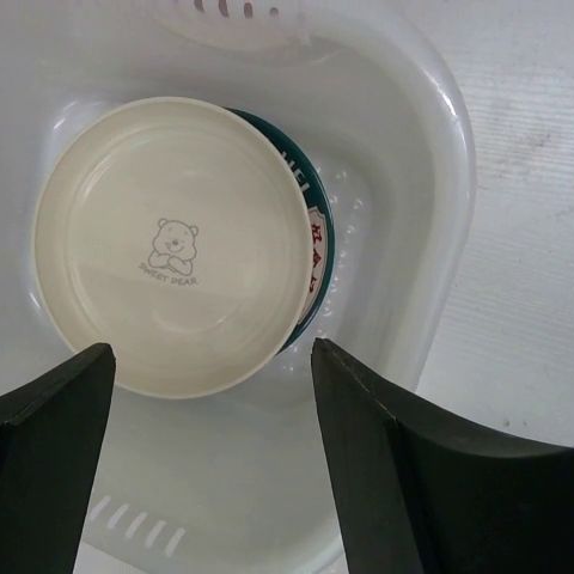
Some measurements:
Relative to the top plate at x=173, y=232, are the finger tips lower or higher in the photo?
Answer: lower
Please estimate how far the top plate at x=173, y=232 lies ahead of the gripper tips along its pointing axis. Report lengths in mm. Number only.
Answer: 160
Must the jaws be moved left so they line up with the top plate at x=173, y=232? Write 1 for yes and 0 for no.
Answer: 1
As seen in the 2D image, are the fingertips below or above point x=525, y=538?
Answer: above
